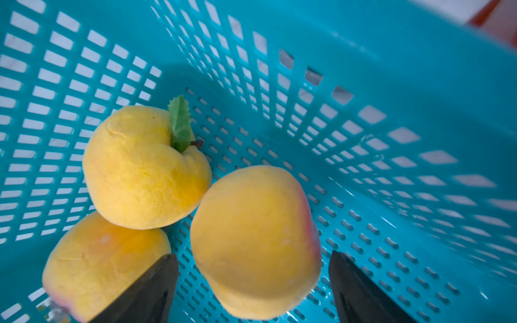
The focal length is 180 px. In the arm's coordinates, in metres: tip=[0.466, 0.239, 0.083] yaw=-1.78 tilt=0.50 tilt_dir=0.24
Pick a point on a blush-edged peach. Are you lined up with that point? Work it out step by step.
Blush-edged peach: pixel (254, 240)
Going straight down, the gripper lands at: (254, 264)
Error right in the picture ≈ 0.003 m
Error up in the picture ≈ 0.016 m
Picture right, in the arm's axes = (cos(yaw), sin(yaw)) = (cos(-1.78), sin(-1.78)) = (-0.208, -0.978)
Picture up, in the arm's axes = (-sin(yaw), cos(yaw)) = (0.978, -0.208)
Move = error right · picture right + error up · picture up = 0.003 · (-0.208, -0.978) + 0.016 · (0.978, -0.208) = (0.015, -0.006) m
New position = tip + move = (0.466, 0.239) + (0.015, -0.006) = (0.481, 0.233) m
Distance to move = √(0.015² + (-0.006)²) = 0.016 m
Lined up (within 0.02 m)? 0.016 < 0.02, so yes
